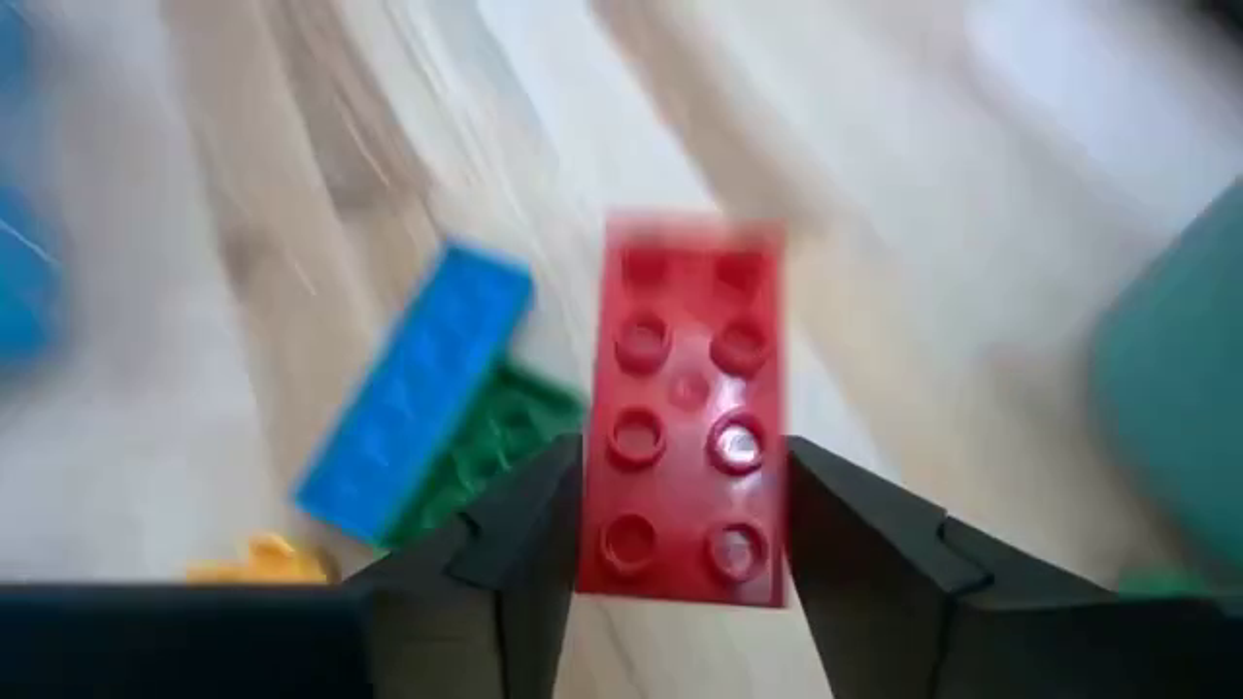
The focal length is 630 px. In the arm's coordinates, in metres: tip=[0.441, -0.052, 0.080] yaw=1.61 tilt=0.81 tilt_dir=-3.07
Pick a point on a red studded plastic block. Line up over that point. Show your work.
Red studded plastic block: at (684, 404)
Going straight down, the gripper lands at: (682, 459)
Error right in the picture ≈ 0.000 m
Error up in the picture ≈ 0.006 m
Picture right, in the arm's axes = (cos(yaw), sin(yaw)) = (cos(1.61), sin(1.61)) = (-0.039, 0.999)
Picture up, in the arm's axes = (-sin(yaw), cos(yaw)) = (-0.999, -0.039)
Move = error right × picture right + error up × picture up = 0.000 × (-0.039, 0.999) + 0.006 × (-0.999, -0.039) = (-0.006, 0.000) m
Target = tip + move = (0.441, -0.052) + (-0.006, 0.000) = (0.435, -0.052) m
Length of the move = √((-0.006)² + 0.000²) = 0.006 m
Lined up already (within 0.02 m)? 0.006 < 0.02, so yes
